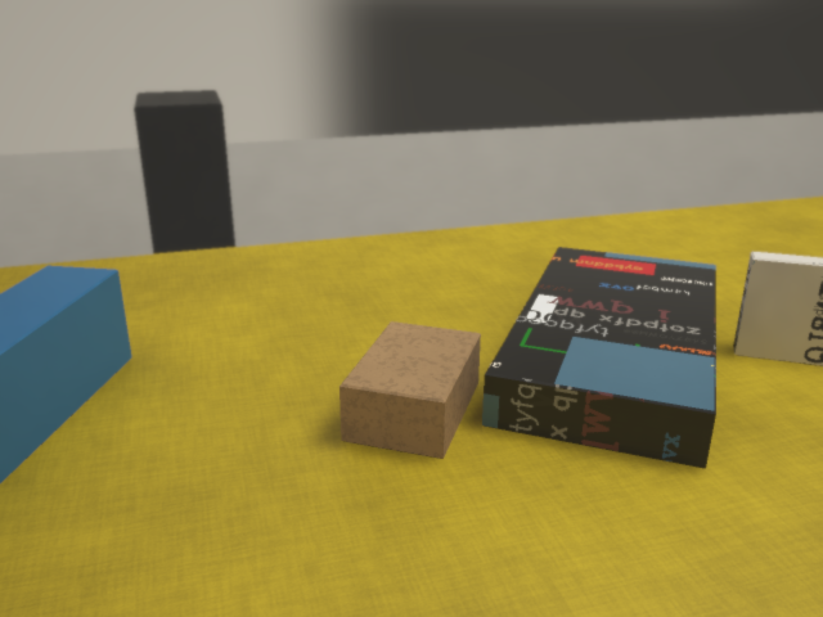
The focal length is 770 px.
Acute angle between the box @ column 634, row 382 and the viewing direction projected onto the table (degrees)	20°
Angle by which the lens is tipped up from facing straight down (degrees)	67°
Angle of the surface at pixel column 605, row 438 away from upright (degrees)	0°
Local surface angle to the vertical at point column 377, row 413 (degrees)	0°
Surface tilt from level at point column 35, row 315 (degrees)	0°
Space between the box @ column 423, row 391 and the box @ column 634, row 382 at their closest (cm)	0.9 cm
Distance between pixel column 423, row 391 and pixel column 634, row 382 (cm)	8.0 cm
